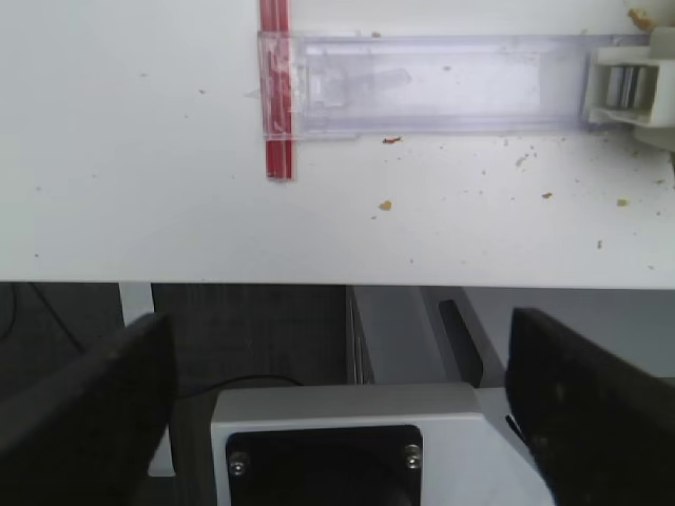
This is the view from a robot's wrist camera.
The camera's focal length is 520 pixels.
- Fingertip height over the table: 100 millimeters
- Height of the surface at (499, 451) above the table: 24 millimeters
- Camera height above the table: 204 millimeters
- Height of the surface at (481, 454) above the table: 26 millimeters
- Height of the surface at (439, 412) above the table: 24 millimeters
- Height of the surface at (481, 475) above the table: 26 millimeters
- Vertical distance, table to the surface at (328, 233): 0 millimeters
